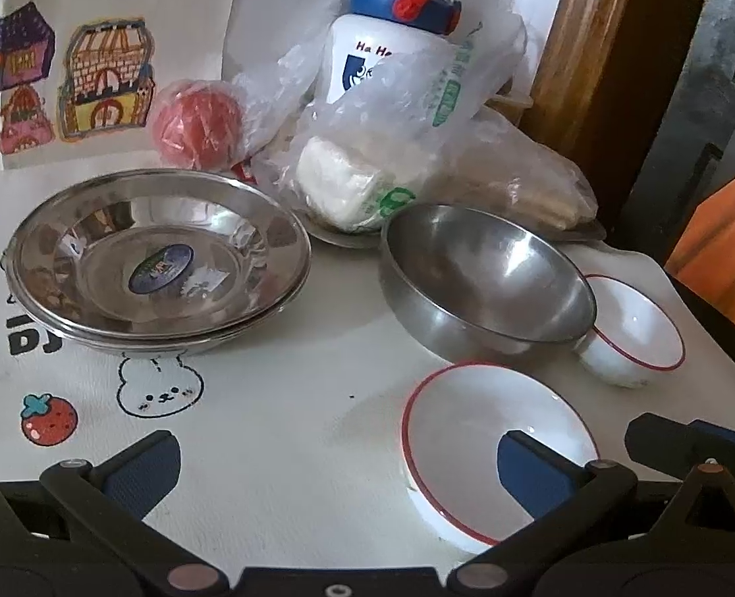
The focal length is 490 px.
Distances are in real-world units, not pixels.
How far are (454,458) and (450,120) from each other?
8.49 inches

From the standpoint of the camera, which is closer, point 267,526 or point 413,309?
point 267,526

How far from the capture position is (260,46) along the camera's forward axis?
0.401 metres

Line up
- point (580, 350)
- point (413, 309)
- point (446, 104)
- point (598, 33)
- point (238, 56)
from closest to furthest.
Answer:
1. point (413, 309)
2. point (580, 350)
3. point (446, 104)
4. point (238, 56)
5. point (598, 33)

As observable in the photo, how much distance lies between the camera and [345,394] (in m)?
0.236

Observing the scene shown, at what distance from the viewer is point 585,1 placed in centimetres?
43.5

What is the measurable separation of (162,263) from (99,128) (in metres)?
0.186

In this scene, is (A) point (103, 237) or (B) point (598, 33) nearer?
(A) point (103, 237)

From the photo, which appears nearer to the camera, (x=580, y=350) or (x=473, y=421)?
(x=473, y=421)

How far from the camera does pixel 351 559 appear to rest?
170 millimetres

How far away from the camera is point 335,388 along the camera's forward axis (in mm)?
238

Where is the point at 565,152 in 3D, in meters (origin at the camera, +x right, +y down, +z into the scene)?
(0.234, -0.172, 0.527)

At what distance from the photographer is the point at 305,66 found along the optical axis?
0.380 meters

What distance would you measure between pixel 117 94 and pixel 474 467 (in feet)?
1.257

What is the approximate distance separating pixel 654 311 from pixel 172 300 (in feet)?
1.043

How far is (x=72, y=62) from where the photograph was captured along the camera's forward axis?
12.19 inches

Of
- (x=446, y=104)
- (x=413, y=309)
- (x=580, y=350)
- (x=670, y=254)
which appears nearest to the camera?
(x=413, y=309)

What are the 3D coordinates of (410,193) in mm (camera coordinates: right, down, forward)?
(27, -66, 303)

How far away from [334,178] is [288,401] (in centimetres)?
14.9

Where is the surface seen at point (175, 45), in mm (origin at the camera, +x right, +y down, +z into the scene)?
(-160, -219, 357)

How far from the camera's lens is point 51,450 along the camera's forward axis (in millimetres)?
168

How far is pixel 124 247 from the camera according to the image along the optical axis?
0.267 meters

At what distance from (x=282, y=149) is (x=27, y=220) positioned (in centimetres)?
20.3
